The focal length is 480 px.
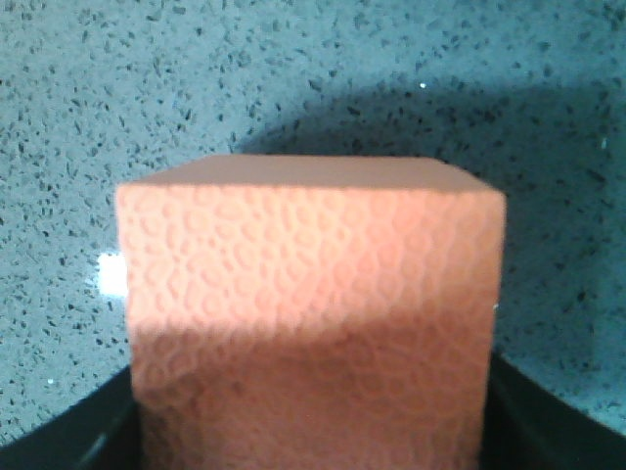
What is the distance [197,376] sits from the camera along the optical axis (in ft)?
0.251

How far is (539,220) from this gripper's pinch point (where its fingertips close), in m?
0.070

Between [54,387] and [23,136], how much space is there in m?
0.084

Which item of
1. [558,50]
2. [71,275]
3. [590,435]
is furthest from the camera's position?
[71,275]

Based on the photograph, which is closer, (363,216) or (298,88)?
(363,216)

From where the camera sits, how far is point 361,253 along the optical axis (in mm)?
72

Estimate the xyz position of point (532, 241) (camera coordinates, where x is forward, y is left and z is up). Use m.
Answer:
(0.134, -0.061, -0.005)

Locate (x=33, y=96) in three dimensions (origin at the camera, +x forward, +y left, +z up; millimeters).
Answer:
(151, 86, 39)

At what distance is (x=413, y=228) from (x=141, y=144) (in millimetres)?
105

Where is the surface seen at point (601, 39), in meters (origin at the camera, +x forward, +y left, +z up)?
(0.124, -0.074, 0.047)

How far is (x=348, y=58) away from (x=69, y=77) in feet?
0.279

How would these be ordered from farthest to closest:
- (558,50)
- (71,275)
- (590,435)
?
(71,275) > (558,50) > (590,435)

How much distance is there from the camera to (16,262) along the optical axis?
0.160 m

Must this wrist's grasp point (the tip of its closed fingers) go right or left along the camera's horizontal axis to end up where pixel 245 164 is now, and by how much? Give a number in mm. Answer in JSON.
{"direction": "left", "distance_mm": 17}

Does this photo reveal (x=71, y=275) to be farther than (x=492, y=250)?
Yes

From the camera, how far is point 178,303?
0.075m

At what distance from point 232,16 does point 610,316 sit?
5.29 inches

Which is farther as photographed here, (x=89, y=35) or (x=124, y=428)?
(x=89, y=35)

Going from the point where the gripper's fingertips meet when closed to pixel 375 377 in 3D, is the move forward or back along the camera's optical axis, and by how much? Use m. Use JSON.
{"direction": "back", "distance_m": 0.042}

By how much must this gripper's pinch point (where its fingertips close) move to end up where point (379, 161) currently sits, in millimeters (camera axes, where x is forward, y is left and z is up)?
(3, -14, 47)

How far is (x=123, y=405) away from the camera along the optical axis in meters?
0.076

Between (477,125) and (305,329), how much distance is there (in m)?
0.086

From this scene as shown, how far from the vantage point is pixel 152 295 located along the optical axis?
7.5 centimetres

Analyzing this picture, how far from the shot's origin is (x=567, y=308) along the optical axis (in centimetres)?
13.5

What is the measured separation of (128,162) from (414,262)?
108mm

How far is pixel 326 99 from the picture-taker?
0.450 ft

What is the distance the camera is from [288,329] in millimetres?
74
